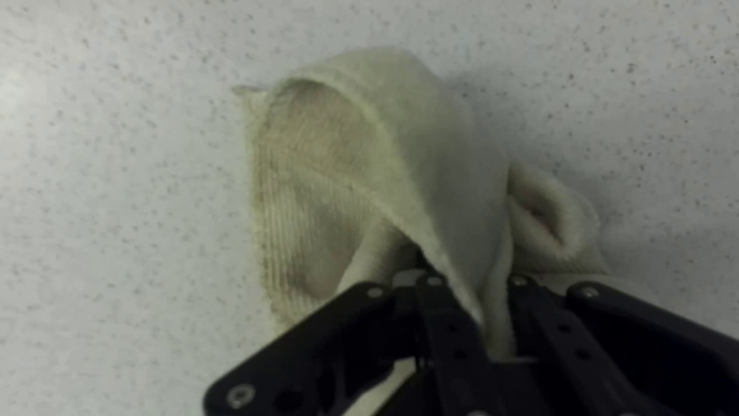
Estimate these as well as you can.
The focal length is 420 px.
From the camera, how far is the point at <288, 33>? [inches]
6.1 inches
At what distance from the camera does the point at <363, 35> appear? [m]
0.157 metres
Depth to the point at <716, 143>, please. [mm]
177 millimetres
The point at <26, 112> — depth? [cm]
15.3 centimetres
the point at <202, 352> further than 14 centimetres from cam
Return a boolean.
true
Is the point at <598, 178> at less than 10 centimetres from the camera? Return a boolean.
false
